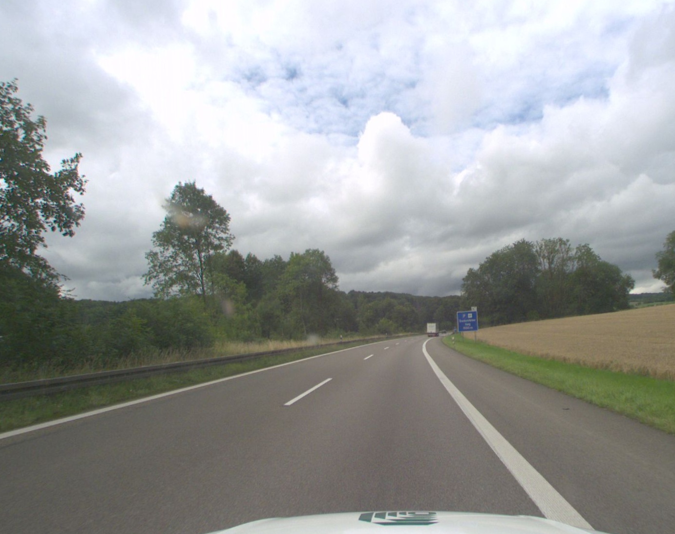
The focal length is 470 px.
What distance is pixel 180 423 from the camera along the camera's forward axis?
334 inches

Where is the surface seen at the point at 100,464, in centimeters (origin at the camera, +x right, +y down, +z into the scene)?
(-284, 239, 585)

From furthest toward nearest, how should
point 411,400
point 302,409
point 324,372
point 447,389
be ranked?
point 324,372 > point 447,389 > point 411,400 > point 302,409

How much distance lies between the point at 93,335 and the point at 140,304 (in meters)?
3.92

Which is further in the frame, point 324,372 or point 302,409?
point 324,372

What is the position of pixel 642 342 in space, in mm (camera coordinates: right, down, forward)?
(21083, 5019, 30166)

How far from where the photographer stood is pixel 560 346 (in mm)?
36575

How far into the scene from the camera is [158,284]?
53495mm

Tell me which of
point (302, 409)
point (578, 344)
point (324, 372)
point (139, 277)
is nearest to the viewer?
point (302, 409)

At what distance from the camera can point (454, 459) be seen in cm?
532

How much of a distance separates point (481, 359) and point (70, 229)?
19.5m

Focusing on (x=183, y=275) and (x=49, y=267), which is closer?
(x=49, y=267)

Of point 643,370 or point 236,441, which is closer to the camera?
point 236,441

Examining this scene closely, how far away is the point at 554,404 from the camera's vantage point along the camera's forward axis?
910 centimetres

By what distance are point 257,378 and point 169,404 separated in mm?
5930

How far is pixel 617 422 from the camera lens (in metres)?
7.13

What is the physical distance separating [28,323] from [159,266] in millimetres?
41012

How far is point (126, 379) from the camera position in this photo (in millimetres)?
12927

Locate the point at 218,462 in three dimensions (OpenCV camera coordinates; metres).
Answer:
(-1.41, 2.34, 5.66)

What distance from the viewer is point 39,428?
27.9 ft

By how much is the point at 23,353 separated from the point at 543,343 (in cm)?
3956

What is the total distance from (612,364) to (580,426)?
1831cm

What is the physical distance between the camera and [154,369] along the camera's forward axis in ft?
47.3
